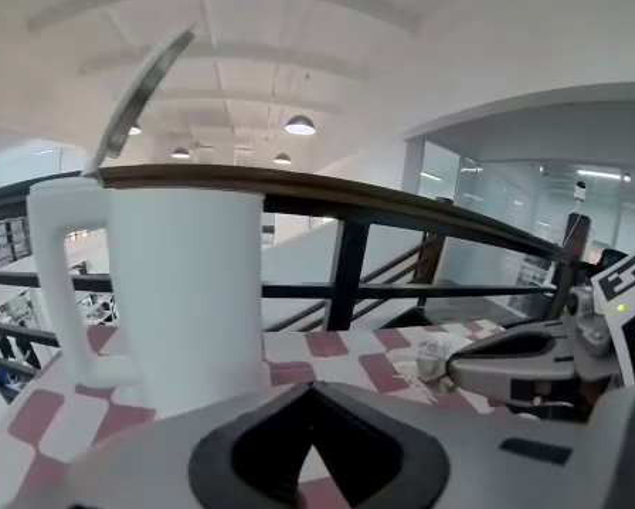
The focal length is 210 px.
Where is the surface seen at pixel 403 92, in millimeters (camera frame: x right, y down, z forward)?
(1212, -2287, 2580)

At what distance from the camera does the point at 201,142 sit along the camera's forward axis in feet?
16.644

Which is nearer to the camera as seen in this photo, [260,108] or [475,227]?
[475,227]

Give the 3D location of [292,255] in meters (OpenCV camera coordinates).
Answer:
(-0.230, 0.012, 1.982)

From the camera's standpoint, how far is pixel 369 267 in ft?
7.348

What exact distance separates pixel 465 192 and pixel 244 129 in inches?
217.69

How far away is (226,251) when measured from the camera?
14.9cm

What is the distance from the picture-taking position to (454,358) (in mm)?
158

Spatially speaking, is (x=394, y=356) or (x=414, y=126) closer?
(x=394, y=356)

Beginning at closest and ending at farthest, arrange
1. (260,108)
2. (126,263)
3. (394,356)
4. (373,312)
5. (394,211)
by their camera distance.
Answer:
(126,263), (394,356), (394,211), (373,312), (260,108)

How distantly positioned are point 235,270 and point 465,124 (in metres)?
3.038

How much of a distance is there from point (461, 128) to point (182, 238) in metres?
3.212

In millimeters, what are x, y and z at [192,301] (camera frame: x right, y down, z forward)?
(-91, 33, 139)

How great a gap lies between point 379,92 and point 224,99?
334.9cm

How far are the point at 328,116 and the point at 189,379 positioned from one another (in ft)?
19.109

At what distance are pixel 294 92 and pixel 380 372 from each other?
520.8cm

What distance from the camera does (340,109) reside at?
443.6cm

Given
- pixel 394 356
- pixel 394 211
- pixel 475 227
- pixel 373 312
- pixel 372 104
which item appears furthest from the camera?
pixel 372 104

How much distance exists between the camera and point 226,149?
17.386 ft

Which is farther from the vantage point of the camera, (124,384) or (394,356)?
(394,356)

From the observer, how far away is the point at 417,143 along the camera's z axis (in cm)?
305.8

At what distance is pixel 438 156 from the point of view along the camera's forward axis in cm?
343.8

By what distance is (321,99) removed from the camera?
13.738ft
